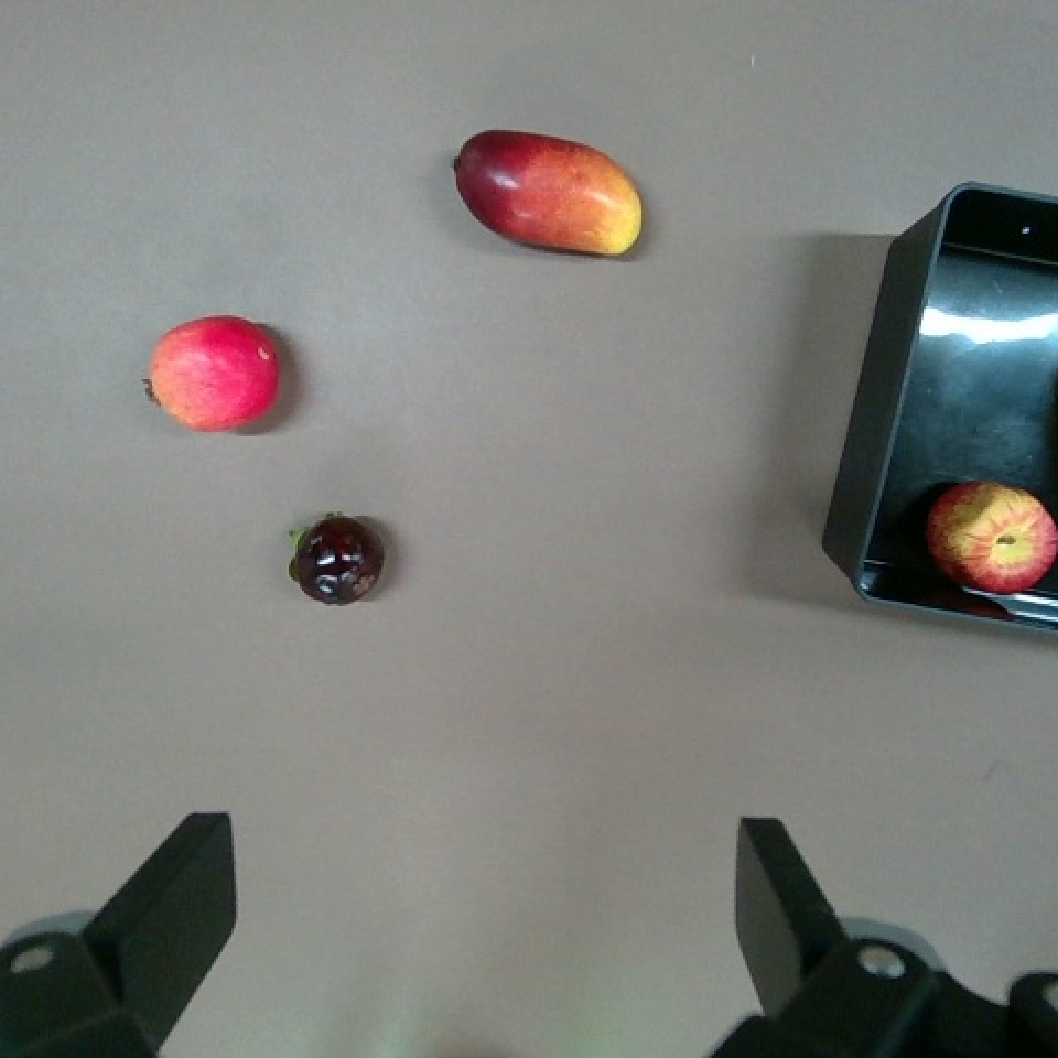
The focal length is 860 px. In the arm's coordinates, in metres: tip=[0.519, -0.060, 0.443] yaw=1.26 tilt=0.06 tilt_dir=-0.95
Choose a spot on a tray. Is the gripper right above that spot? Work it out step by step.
Tray: at (880, 439)
Spot straight below the gripper: (545, 541)
Offset right in the image ≈ 0.206 m
Offset up in the image ≈ 0.068 m
Image right, in the arm's axes = (cos(yaw), sin(yaw)) = (cos(1.26), sin(1.26)) = (0.306, 0.952)
Image up, in the arm's axes = (-sin(yaw), cos(yaw)) = (-0.952, 0.306)
Move = offset right * image right + offset up * image up = 0.206 * (0.306, 0.952) + 0.068 * (-0.952, 0.306) = (-0.002, 0.217) m
New position = tip + move = (0.519, -0.060) + (-0.002, 0.217) = (0.517, 0.157) m
Distance to move = sqrt((-0.002)^2 + 0.217^2) = 0.217 m
Lined up (within 0.02 m)? 0.217 >= 0.02, so no
